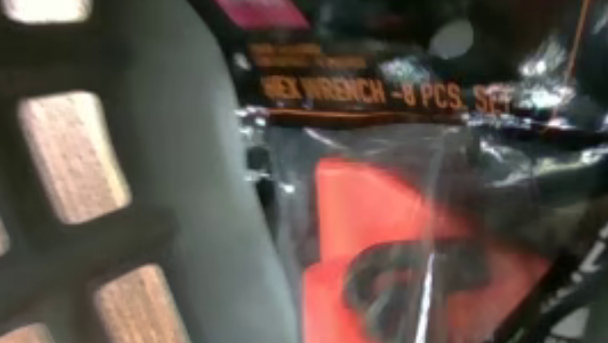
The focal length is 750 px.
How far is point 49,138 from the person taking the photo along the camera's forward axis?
0.11m

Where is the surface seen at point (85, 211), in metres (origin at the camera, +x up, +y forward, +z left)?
(-0.006, 0.111, 0.029)

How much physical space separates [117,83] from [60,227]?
0.02 meters

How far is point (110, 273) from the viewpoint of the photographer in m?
0.11

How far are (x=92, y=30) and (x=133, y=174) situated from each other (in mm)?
21

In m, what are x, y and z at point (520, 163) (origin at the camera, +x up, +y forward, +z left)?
(0.001, 0.092, -0.027)

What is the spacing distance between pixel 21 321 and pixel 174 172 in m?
0.03

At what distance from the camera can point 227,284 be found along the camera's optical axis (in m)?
0.13

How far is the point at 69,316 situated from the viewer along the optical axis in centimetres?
10.6

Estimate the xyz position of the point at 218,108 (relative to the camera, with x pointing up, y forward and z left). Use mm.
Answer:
(10, 125, 13)

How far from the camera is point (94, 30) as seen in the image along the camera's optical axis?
0.11m

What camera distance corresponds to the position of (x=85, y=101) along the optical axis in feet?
0.37

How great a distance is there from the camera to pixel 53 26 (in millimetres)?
109

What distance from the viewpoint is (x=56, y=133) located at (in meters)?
0.11

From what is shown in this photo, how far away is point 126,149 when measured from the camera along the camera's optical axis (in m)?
0.12
